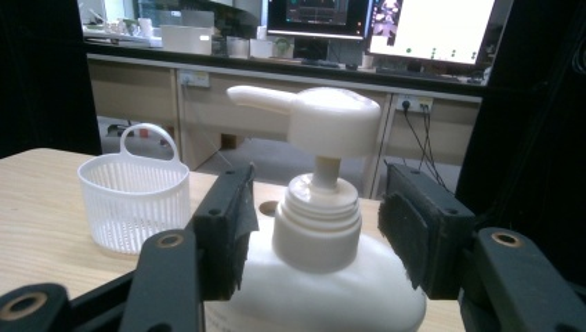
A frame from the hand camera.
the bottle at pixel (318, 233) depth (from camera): 0.09 m
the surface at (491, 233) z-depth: 0.07 m
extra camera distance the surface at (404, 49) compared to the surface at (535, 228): 0.53 m
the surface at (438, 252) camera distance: 0.07 m
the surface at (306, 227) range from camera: 0.09 m
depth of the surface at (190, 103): 1.74 m
